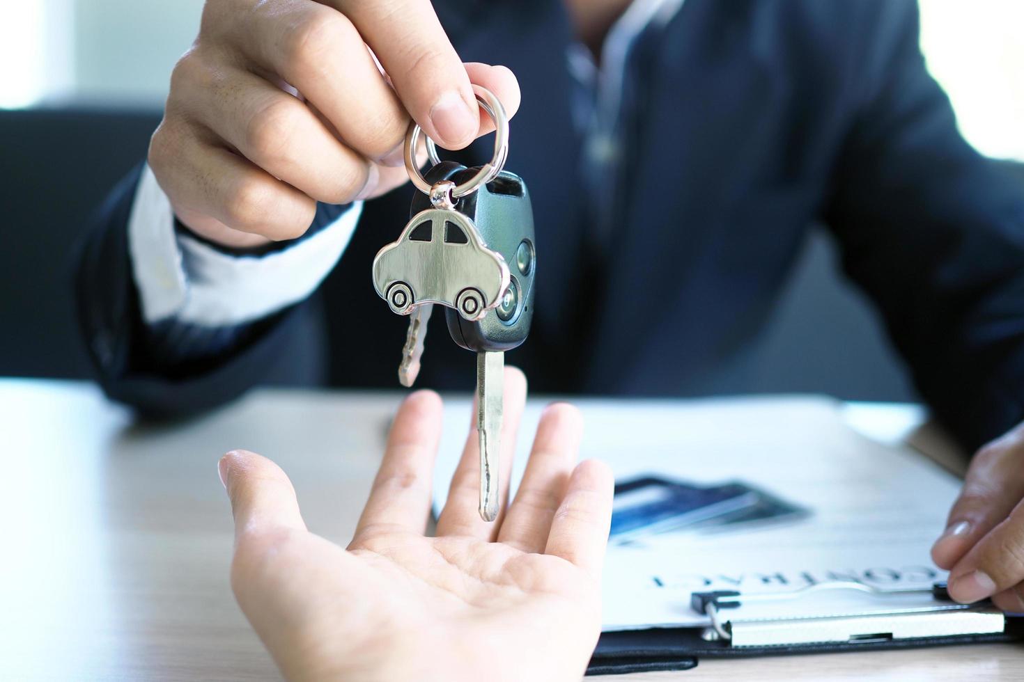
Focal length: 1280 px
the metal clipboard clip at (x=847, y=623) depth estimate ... 437 millimetres
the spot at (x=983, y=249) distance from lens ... 738 millimetres
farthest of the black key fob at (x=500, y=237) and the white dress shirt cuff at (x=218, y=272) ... the white dress shirt cuff
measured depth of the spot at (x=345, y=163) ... 438 millimetres
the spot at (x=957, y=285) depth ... 742 millimetres
